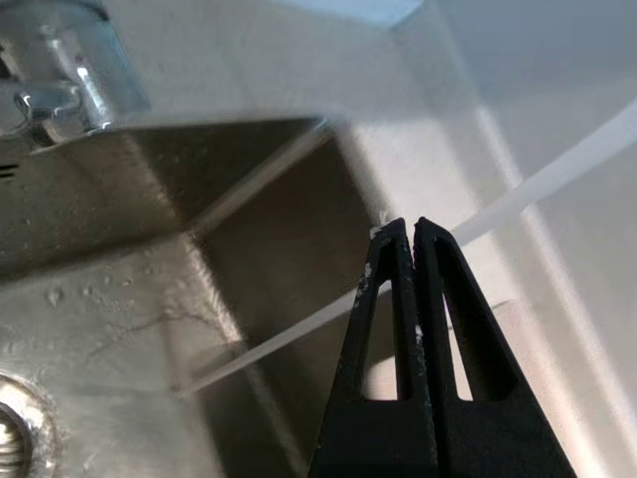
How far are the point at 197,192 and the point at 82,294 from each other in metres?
0.12

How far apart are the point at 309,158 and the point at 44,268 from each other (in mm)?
217

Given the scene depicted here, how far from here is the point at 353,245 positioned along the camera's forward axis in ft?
1.33

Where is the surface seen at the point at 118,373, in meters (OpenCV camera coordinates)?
(-0.159, 0.108, 0.430)

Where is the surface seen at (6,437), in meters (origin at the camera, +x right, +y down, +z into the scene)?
(-0.209, 0.134, 0.364)

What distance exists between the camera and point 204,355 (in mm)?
482

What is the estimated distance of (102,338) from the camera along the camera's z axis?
0.43 meters

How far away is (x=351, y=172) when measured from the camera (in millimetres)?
389

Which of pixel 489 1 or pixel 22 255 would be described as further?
pixel 489 1

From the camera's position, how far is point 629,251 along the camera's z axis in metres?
0.46

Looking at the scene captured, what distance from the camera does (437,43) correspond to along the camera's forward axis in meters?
0.52

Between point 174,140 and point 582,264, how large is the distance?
0.38 metres

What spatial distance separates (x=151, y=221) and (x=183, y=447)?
189mm

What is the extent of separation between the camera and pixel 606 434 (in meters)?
0.51

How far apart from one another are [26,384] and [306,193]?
9.60 inches

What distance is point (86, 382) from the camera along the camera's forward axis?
1.351ft

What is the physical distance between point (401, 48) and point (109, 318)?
37.9 cm

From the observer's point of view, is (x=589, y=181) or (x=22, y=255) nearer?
(x=22, y=255)

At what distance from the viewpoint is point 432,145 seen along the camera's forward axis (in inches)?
21.00

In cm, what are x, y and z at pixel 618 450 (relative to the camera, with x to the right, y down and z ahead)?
(31.0, 21.8, 50.2)
